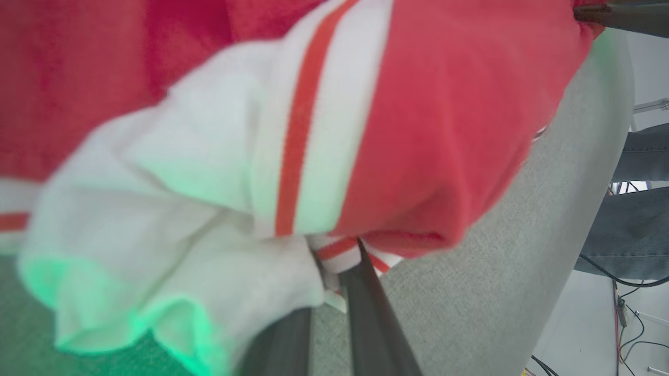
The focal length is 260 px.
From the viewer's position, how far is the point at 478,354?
0.439 feet
